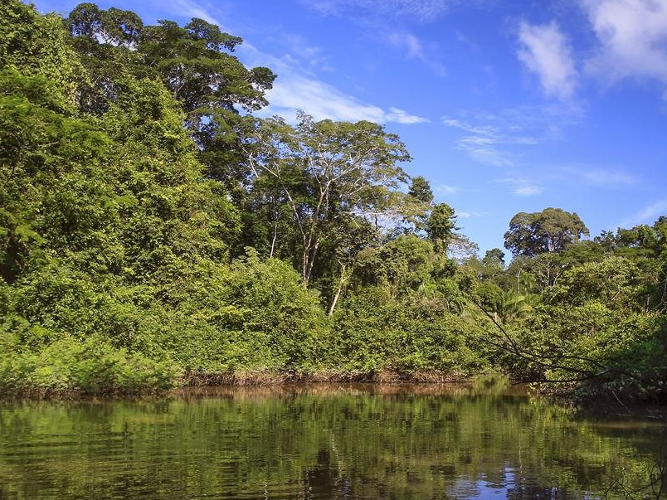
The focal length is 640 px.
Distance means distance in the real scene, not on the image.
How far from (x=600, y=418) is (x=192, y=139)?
75.0ft

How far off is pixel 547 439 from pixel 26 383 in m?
13.1

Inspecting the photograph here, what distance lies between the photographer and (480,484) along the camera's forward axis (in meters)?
7.75

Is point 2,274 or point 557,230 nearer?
point 2,274

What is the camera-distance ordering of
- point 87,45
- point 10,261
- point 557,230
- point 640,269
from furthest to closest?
point 557,230 > point 87,45 > point 640,269 > point 10,261

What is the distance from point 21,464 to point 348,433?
579 centimetres

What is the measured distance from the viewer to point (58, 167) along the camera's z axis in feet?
76.9

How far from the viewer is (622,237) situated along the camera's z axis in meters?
42.6

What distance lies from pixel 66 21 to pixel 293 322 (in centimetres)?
2065

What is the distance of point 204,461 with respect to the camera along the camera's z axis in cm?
919

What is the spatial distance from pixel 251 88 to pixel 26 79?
15919 millimetres

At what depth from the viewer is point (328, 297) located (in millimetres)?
34956

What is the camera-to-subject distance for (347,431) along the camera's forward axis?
1275 centimetres

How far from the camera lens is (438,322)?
2949 cm

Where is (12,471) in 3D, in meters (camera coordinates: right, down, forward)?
(-3.88, 2.70, 8.26)

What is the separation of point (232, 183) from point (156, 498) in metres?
29.2

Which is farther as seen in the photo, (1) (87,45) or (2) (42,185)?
(1) (87,45)

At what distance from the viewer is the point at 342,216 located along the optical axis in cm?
3404

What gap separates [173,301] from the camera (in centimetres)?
2639

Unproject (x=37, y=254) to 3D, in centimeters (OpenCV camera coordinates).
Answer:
(-941, 13, 2163)

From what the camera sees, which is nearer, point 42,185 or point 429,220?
point 42,185

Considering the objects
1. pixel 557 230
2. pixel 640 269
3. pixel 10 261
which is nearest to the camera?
pixel 10 261

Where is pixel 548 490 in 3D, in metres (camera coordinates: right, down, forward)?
(2.53, 2.83, 7.39)
